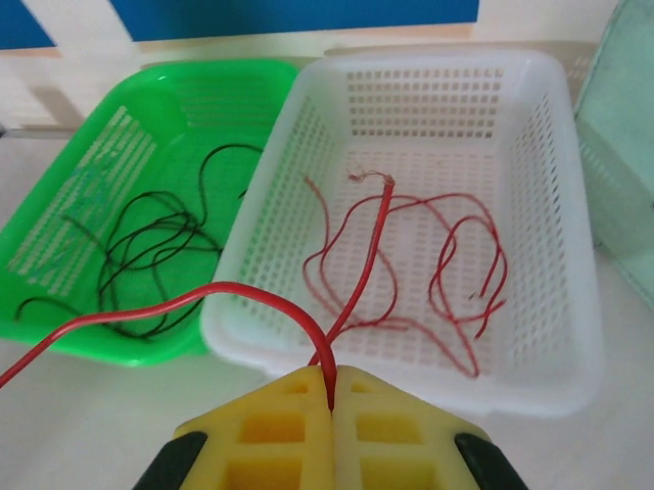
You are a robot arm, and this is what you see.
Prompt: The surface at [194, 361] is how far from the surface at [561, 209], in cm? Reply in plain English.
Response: The surface at [561, 209] and the surface at [194, 361] sit about 34.8 centimeters from each other.

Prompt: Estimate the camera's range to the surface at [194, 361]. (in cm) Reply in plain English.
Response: From the viewpoint of this photo, the surface at [194, 361] is 39.0 centimeters away.

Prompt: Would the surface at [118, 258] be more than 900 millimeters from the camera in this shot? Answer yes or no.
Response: No

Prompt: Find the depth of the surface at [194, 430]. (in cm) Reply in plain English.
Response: The camera is separated from the surface at [194, 430] by 6.5 centimeters.

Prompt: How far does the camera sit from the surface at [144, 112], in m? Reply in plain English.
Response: The estimated depth of the surface at [144, 112] from the camera is 0.535 meters.

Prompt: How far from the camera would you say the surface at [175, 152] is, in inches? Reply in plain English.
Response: From the lens, the surface at [175, 152] is about 22.2 inches away.

